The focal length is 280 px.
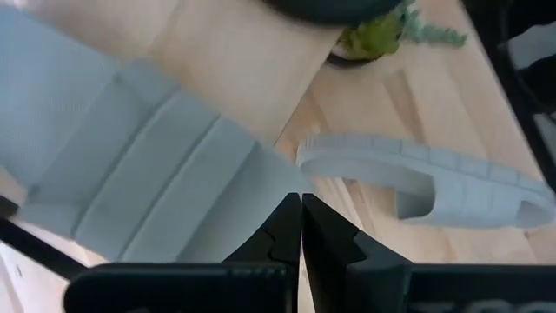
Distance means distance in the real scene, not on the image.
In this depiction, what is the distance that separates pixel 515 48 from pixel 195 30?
0.378 metres

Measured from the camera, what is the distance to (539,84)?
345 millimetres

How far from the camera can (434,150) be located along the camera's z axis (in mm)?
256

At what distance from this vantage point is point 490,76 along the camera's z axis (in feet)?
1.147

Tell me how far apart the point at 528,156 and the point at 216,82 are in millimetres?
387

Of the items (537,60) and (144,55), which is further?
(537,60)

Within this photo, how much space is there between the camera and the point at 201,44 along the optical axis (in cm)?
19.5

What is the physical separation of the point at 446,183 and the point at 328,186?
0.424 ft

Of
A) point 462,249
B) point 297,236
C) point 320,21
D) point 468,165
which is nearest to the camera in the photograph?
point 297,236

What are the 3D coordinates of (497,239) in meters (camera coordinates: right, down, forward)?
(0.265, 0.098, 0.340)

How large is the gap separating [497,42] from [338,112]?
0.713ft

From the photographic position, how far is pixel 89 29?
190mm

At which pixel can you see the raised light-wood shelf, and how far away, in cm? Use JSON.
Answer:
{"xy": [234, 60], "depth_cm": 19.5}

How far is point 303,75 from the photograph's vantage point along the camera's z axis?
194 mm

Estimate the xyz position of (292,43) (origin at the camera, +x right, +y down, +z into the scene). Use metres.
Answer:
(0.009, -0.081, 0.196)

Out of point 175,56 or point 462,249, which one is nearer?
point 175,56

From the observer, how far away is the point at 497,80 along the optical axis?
0.350 m

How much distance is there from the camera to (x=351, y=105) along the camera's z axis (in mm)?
344
